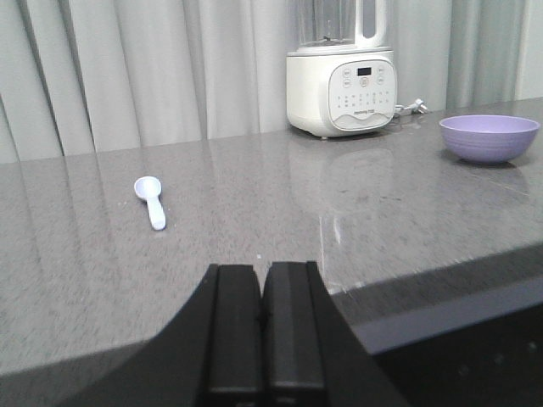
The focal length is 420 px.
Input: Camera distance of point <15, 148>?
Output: Approx. 826 millimetres
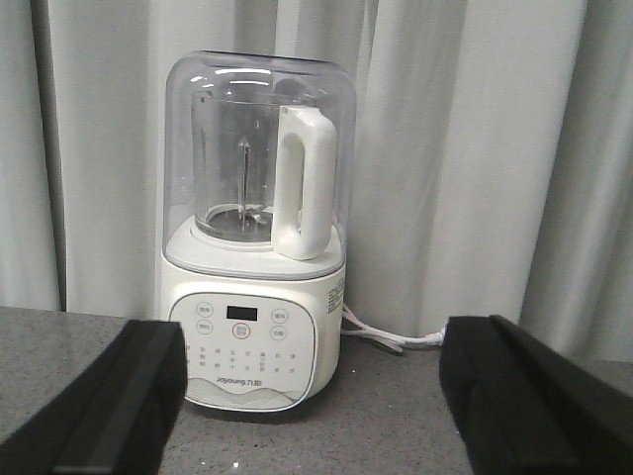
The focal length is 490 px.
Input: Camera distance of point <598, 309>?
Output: Approx. 692 millimetres
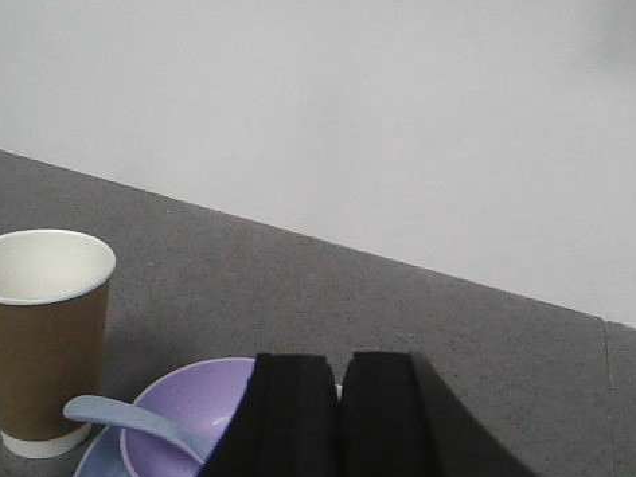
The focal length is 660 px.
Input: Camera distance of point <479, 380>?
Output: Approx. 569 millimetres
